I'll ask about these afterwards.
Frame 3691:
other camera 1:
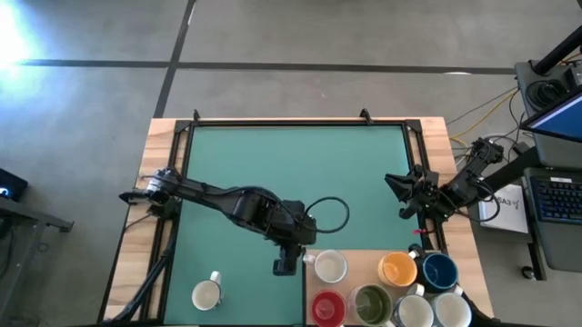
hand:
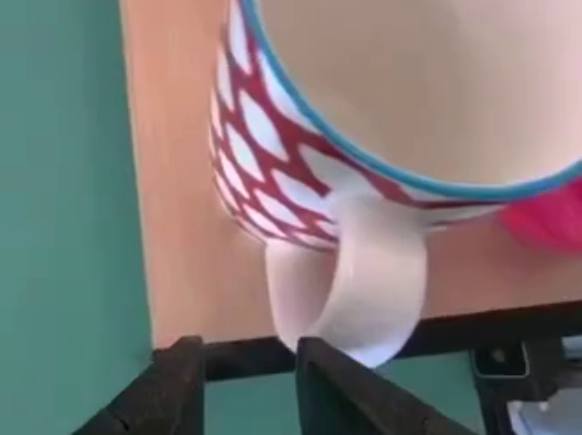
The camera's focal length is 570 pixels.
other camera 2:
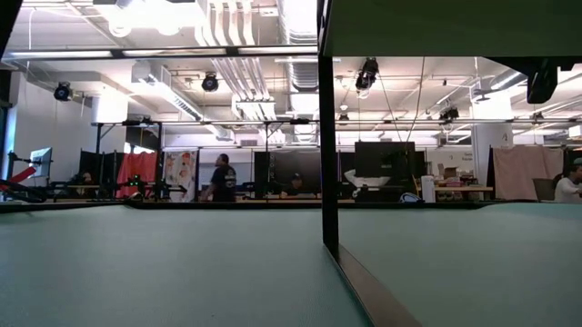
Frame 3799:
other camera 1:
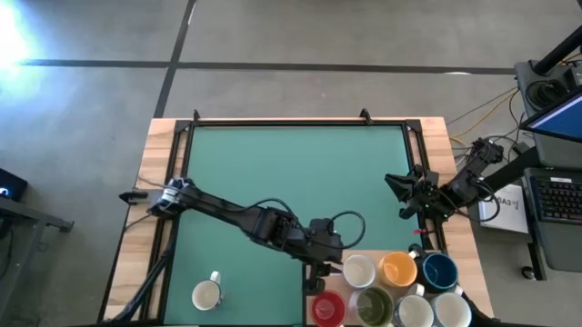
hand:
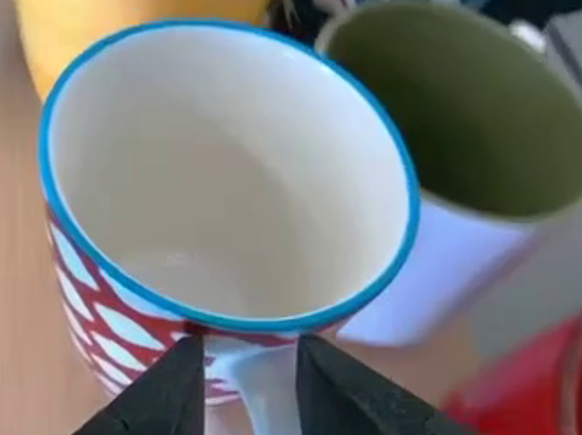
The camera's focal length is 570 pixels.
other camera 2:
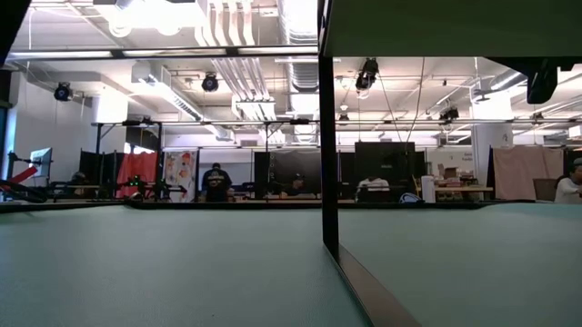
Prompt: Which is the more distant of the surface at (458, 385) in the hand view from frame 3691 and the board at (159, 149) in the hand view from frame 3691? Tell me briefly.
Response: It's the surface at (458, 385) in the hand view from frame 3691.

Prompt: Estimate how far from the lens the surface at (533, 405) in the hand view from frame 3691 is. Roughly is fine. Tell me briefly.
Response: Its depth is about 36 cm.

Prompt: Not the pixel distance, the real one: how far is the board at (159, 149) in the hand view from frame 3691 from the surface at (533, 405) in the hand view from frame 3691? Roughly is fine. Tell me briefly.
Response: It's about 28 cm.

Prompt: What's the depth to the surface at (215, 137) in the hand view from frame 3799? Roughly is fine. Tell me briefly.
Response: That's 15 cm.

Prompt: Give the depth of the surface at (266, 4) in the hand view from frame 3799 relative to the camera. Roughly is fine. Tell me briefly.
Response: The depth is 19 cm.

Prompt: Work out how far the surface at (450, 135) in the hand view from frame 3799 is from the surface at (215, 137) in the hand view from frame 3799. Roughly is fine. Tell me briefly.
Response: Roughly 11 cm.

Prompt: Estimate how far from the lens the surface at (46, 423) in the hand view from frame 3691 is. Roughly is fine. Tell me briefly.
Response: Around 30 cm.

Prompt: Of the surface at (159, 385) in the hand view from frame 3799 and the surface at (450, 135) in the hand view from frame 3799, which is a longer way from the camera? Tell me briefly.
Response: The surface at (450, 135) in the hand view from frame 3799 is deeper.

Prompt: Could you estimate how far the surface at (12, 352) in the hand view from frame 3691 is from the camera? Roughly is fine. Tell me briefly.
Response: I'd estimate 30 cm.

